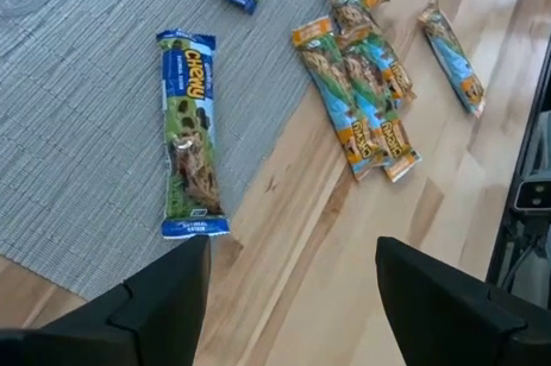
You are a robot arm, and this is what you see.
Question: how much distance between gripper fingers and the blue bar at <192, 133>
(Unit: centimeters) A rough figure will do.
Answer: 14 centimeters.

